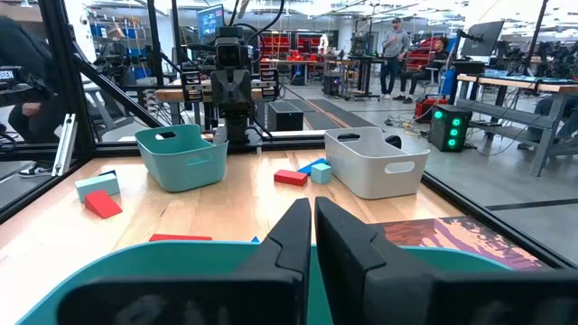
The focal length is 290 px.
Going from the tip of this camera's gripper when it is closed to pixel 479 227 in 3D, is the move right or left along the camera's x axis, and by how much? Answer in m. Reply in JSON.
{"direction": "right", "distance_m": 0.264}

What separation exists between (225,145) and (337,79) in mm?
5107

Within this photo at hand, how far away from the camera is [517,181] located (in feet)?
8.296

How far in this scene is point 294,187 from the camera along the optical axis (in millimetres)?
558

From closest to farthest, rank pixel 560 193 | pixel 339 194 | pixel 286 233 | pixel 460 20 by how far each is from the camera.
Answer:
1. pixel 286 233
2. pixel 339 194
3. pixel 560 193
4. pixel 460 20

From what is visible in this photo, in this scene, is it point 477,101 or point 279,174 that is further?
point 477,101

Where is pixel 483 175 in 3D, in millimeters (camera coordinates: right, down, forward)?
(1777, 142, 2632)

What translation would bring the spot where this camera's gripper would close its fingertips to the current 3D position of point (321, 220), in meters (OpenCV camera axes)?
(0.001, 0.001, -0.014)

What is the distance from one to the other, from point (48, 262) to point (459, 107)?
383.6 centimetres

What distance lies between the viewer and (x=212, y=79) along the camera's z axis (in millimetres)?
555

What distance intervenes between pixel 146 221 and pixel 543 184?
3114 millimetres

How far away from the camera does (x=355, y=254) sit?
0.066 meters

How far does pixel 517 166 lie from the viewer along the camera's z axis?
2850 mm

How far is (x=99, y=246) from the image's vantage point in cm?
38.4

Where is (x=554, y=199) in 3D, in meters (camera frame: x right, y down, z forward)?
(2.035, 0.299, 2.206)

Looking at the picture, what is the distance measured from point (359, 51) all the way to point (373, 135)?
4.871 meters

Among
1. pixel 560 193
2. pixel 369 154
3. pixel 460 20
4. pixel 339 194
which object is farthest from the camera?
pixel 460 20

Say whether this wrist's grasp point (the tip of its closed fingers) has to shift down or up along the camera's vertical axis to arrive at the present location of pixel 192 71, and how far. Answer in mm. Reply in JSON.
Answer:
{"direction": "up", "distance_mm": 191}

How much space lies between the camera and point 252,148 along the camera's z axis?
2.428ft

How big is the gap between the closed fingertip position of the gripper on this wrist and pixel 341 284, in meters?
0.035

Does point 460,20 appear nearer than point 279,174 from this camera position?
No

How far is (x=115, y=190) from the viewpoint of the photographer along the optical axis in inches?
20.51

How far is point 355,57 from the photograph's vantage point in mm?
5072

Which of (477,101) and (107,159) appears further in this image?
(477,101)

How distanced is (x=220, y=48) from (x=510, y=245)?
1.839 ft

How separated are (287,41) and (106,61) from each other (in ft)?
12.660

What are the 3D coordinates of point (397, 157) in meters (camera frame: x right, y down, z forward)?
(0.182, -0.004, 0.482)
